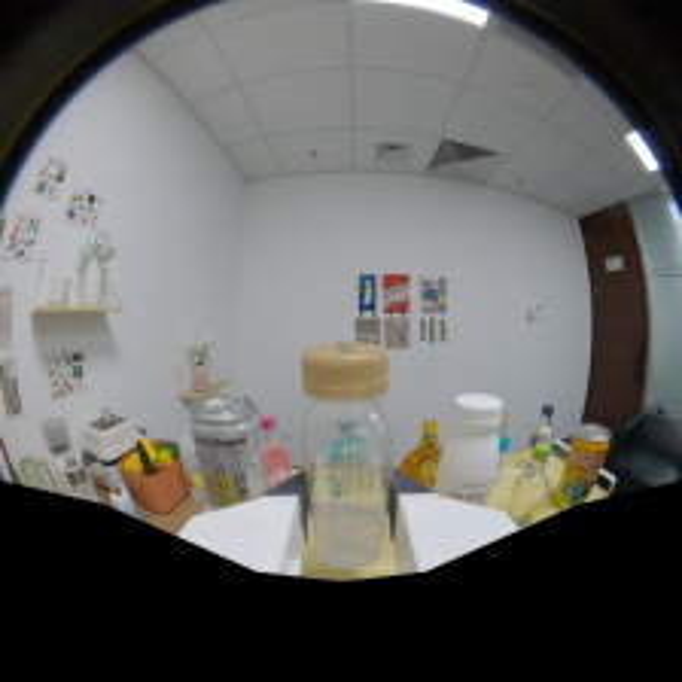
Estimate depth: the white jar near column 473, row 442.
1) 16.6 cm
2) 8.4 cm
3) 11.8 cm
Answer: 1
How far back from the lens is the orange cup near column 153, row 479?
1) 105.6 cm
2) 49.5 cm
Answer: 2
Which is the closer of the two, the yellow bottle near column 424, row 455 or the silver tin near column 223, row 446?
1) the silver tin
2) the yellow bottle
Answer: 1
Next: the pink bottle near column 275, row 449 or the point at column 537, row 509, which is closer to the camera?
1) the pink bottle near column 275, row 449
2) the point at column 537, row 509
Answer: 2
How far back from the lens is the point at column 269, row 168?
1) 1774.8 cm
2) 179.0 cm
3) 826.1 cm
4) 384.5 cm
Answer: 2
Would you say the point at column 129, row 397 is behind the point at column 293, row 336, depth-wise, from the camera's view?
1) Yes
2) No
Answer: 2
